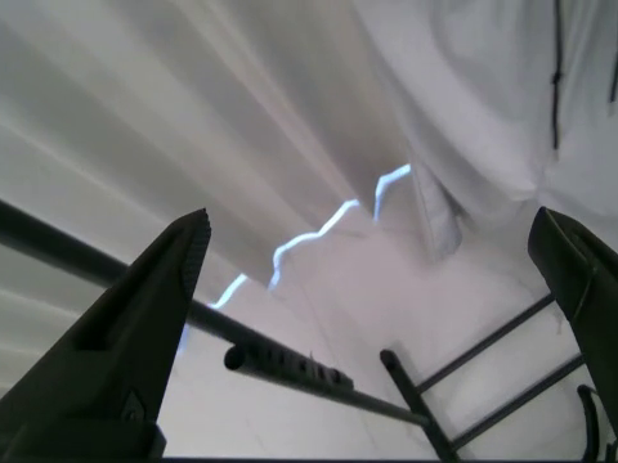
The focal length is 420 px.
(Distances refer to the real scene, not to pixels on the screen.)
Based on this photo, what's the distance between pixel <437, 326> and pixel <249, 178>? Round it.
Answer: 63 centimeters
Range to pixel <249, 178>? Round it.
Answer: 112 centimeters
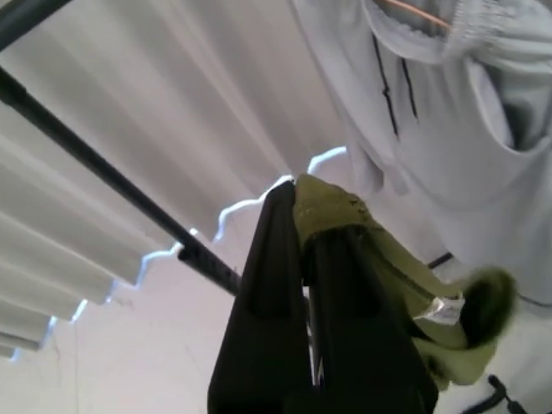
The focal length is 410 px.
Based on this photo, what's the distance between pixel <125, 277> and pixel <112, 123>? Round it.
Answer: 73 centimeters
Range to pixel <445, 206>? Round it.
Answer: 73 centimeters
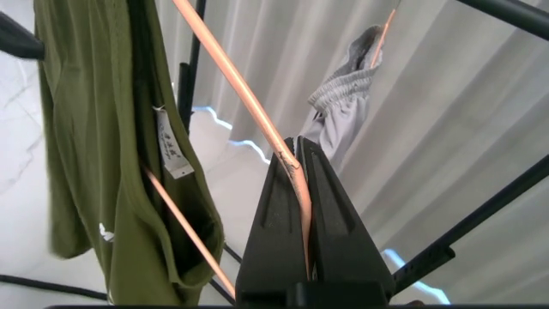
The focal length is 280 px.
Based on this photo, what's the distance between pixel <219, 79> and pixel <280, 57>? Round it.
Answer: 51 centimeters
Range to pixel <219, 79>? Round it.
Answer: 167 centimeters
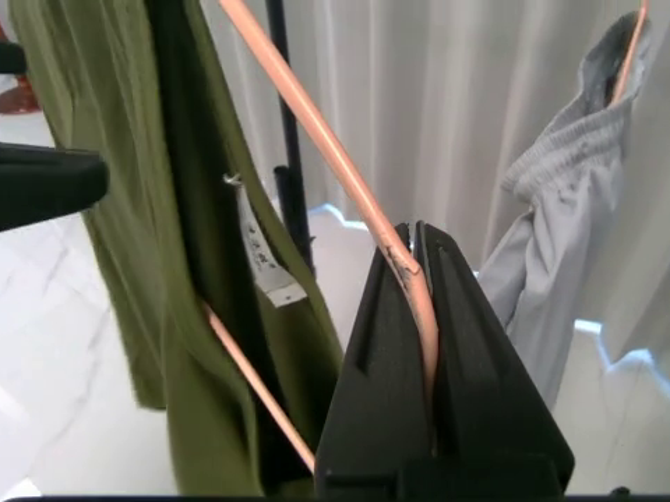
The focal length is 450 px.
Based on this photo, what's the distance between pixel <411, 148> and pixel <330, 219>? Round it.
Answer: 56 centimeters
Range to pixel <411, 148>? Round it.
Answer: 136 centimeters
